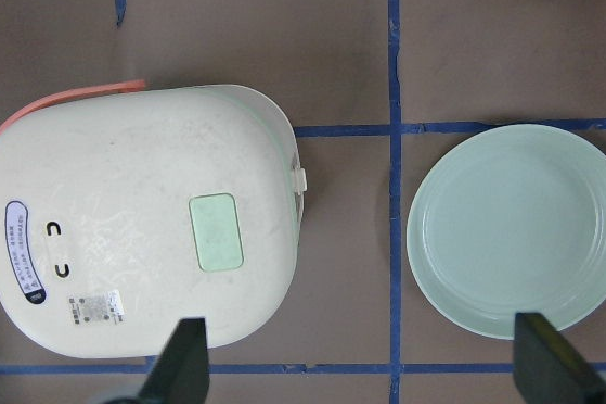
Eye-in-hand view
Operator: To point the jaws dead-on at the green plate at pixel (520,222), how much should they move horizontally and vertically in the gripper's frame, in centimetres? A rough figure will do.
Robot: You'd move 17 cm right and 4 cm down.
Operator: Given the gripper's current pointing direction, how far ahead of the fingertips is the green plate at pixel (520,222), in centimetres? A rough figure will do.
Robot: Estimated 30 cm.
